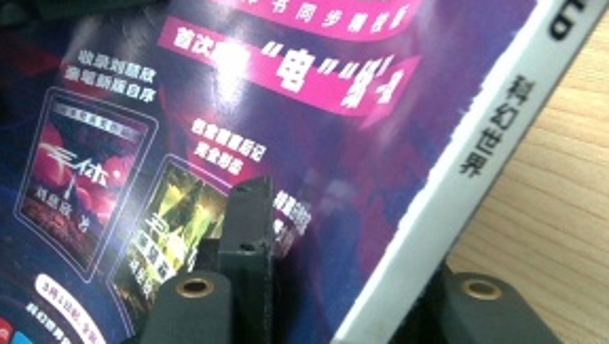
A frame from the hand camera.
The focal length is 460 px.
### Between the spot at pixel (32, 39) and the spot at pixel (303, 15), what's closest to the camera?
The spot at pixel (303, 15).

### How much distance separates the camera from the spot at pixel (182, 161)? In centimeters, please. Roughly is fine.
~15 cm.

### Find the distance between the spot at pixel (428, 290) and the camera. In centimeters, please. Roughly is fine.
~8 cm.

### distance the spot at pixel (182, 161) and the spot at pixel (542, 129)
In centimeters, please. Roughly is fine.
~13 cm.

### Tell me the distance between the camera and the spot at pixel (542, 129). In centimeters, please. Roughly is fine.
~18 cm.

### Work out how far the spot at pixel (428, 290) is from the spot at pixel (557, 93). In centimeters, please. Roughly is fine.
~14 cm.

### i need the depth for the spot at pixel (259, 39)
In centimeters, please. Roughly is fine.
~13 cm.

